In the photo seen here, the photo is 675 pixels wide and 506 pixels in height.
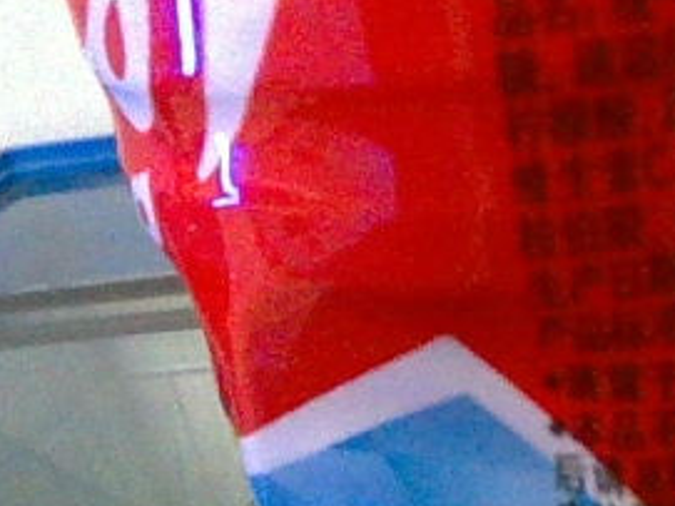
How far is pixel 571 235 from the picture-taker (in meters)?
0.053

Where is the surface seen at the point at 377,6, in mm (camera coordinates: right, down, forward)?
(2, -13, 50)

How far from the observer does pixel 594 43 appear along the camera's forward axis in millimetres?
49

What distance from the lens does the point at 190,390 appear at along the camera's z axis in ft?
2.739

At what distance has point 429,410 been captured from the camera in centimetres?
5.9

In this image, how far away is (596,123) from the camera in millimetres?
50

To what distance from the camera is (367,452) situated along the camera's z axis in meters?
0.061

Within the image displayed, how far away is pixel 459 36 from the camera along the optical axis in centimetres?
4.9

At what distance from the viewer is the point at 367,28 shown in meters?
0.051

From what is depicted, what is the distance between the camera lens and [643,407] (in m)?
0.056
